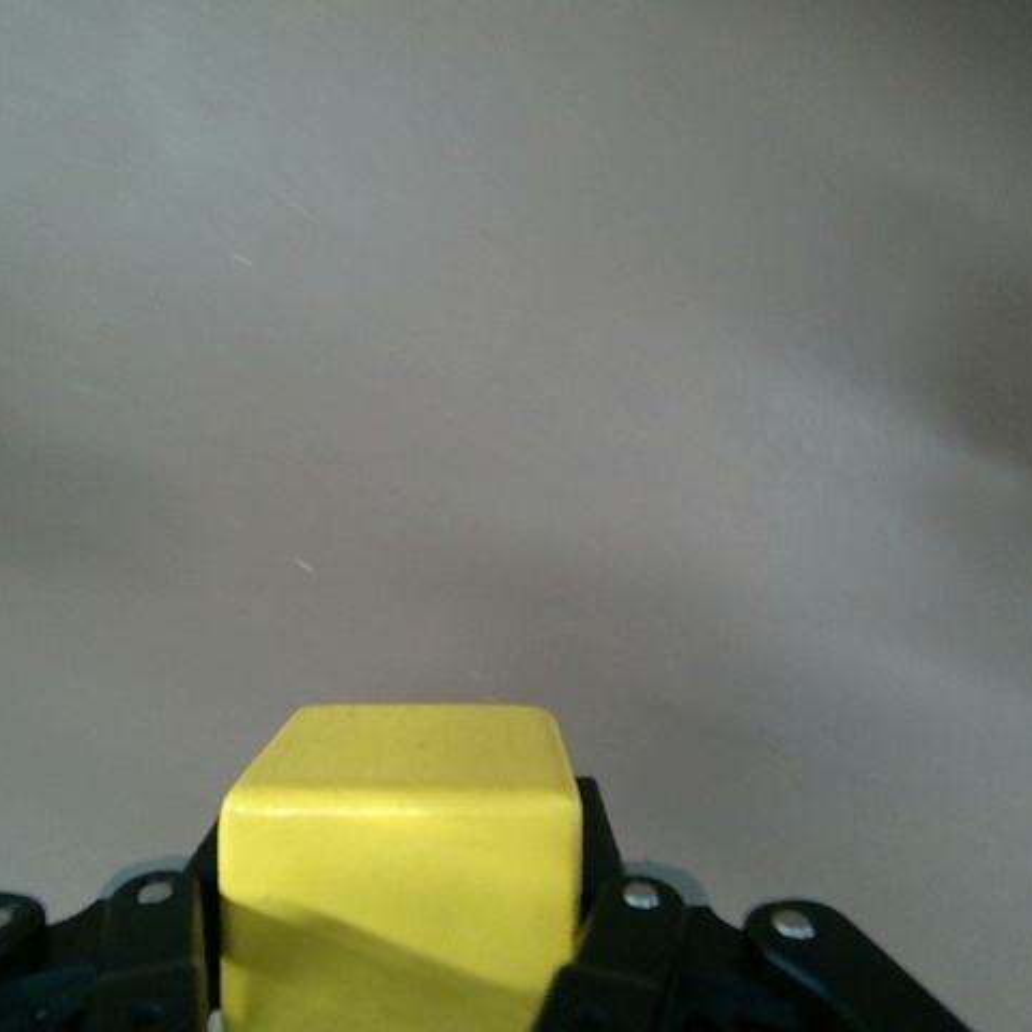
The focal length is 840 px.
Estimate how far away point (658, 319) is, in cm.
38.7
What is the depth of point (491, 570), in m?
0.410
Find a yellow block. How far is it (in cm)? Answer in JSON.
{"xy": [400, 839], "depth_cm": 10.9}
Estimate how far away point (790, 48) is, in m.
0.363
